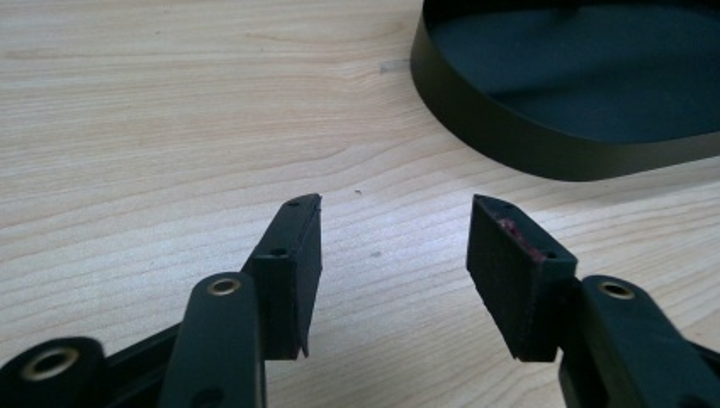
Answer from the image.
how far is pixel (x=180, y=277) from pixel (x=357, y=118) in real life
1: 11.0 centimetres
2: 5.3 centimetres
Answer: 1
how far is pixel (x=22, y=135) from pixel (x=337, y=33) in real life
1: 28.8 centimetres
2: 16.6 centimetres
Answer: 2
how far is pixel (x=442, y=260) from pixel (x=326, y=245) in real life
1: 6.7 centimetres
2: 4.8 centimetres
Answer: 2
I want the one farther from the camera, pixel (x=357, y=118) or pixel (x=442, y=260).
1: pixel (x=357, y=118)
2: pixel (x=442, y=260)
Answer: 1
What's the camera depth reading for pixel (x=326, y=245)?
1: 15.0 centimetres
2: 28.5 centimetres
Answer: 1
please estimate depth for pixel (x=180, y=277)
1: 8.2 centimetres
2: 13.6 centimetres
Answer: 2
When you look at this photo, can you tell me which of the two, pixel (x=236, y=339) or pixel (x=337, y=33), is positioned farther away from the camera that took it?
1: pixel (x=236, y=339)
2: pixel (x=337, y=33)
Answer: 2
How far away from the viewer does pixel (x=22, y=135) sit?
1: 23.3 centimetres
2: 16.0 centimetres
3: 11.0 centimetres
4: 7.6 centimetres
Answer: 2
